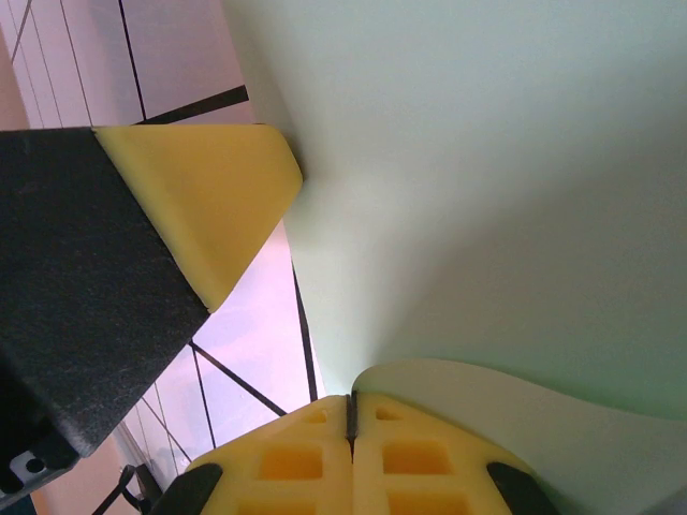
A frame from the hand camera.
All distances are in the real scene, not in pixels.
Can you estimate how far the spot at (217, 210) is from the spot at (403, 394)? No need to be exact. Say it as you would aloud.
Five centimetres

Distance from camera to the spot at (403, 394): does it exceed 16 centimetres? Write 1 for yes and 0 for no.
0

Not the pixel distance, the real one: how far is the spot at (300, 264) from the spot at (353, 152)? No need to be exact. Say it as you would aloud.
Four centimetres

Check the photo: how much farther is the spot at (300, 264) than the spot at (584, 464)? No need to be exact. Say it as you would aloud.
Five centimetres

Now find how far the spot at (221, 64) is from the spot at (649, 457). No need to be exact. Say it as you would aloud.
Twelve centimetres

